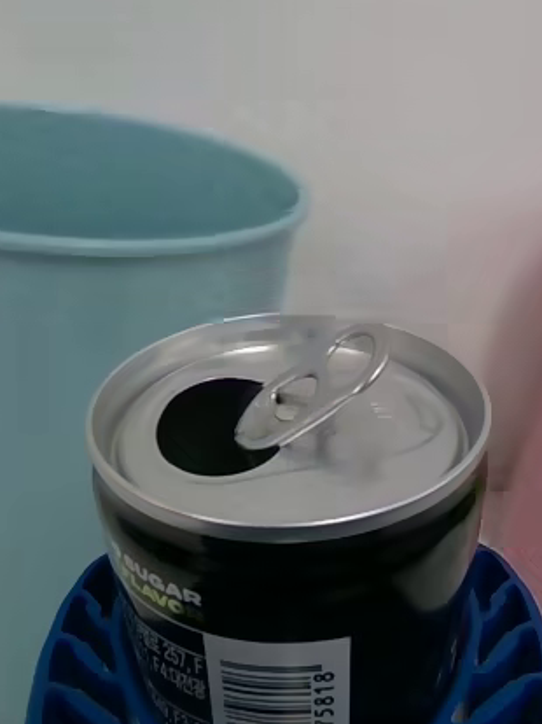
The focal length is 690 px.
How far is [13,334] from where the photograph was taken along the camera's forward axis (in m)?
0.17

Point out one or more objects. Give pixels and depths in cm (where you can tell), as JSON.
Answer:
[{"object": "light blue bin", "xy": [53, 359], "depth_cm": 17.8}, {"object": "can", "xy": [292, 534]}]

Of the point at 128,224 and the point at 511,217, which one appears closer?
the point at 128,224

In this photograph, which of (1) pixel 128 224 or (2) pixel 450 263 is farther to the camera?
(2) pixel 450 263

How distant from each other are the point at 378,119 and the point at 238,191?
95 millimetres

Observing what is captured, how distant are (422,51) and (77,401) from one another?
0.787 ft

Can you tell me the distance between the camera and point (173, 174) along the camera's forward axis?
0.30 metres

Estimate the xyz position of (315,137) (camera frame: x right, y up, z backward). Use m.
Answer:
(0.022, 0.111, -0.332)

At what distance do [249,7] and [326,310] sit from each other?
6.25 inches

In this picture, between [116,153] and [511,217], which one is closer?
[116,153]

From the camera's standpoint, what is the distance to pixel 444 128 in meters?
0.34

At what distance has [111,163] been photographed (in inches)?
11.99

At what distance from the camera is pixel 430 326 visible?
0.40 m

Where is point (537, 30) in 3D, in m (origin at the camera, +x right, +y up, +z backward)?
(0.129, 0.161, -0.318)

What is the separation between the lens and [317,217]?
35.4 centimetres

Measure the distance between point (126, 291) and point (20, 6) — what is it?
0.631 ft

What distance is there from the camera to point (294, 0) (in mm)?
300

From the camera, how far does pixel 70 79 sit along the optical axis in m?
0.30
